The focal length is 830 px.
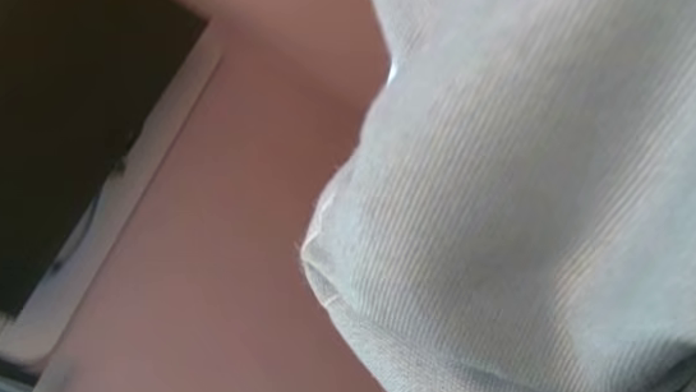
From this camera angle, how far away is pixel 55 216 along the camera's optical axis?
6.561 ft

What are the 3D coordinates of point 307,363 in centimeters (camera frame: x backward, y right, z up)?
(-214.2, -9.8, -43.1)

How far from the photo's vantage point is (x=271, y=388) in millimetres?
2036

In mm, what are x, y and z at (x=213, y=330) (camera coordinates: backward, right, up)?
(-2077, -313, -330)

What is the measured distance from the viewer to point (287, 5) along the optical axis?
273.9 cm

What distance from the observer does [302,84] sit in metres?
2.85

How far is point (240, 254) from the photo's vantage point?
227.3cm

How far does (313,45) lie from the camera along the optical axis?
111.03 inches

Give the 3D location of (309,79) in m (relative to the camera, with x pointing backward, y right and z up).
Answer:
(-2.899, -0.109, 0.380)

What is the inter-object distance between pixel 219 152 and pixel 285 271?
416 mm

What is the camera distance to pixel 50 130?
7.004 ft

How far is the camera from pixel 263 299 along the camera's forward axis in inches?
87.14

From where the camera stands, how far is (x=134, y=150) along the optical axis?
230.5cm
